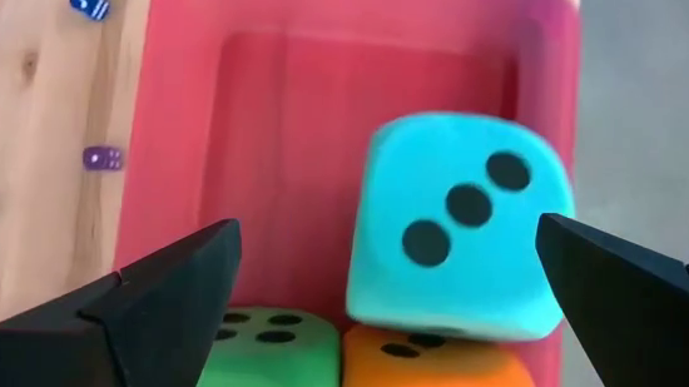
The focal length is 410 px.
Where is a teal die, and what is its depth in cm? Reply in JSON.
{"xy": [455, 242], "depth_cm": 15.0}
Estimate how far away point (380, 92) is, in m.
0.239
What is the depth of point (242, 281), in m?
0.228
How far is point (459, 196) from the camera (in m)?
0.153
